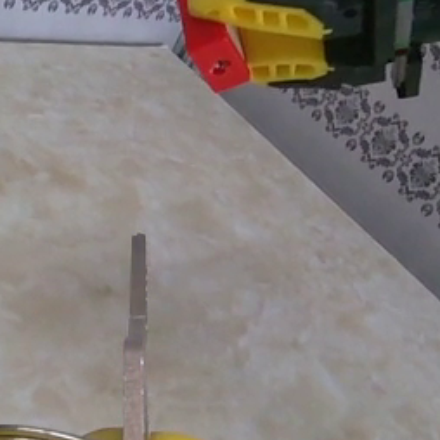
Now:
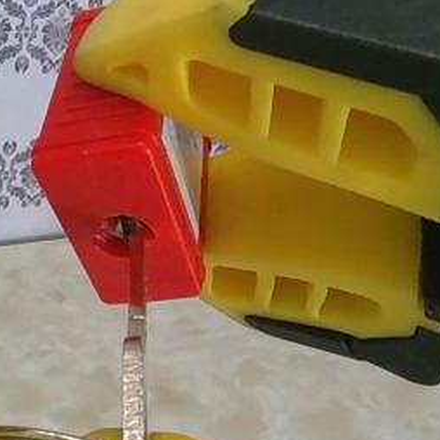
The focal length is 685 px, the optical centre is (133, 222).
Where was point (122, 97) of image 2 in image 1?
moved
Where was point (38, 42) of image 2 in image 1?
out of view
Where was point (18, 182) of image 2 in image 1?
out of view
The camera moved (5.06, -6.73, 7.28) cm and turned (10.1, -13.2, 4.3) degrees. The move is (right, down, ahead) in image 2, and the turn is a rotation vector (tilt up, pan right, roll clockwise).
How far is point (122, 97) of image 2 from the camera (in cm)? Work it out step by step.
Match in image 1: it moved, so can't triangulate
Depth ≈ 10.9 cm
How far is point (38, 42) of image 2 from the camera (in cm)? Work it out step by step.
Match in image 1: out of view, so can't triangulate
Depth ≈ 56.6 cm
